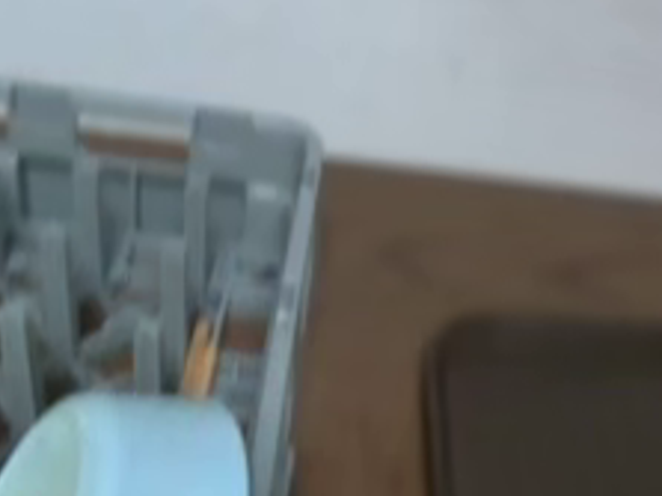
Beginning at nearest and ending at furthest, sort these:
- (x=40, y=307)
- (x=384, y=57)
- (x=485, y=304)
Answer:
(x=40, y=307) → (x=485, y=304) → (x=384, y=57)

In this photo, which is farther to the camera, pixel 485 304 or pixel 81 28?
pixel 81 28

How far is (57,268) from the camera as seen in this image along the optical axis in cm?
47.9

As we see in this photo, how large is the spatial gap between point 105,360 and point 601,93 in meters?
0.362

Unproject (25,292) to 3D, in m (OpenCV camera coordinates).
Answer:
(-0.154, 0.022, 0.523)

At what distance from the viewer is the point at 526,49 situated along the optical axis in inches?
24.44

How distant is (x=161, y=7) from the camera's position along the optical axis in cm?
62.5

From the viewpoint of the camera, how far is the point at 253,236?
22.19 inches

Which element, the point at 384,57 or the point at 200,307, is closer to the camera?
the point at 200,307

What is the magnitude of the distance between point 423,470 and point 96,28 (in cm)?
35.4

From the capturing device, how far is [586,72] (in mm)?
628

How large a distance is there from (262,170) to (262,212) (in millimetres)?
27

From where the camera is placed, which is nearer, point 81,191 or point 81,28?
point 81,191

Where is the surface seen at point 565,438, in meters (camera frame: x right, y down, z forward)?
(0.122, 0.098, 0.491)

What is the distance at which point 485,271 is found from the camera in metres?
0.597

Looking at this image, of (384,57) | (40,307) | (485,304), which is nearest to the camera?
(40,307)

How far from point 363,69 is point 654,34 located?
0.193 m

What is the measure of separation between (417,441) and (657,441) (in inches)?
5.07

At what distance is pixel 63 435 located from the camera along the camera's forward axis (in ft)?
1.061

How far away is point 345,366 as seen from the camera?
0.526 m

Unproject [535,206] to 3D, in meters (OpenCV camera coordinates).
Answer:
(0.143, -0.029, 0.657)

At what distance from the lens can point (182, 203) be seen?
1.819 feet

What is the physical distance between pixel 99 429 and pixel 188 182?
0.248 meters
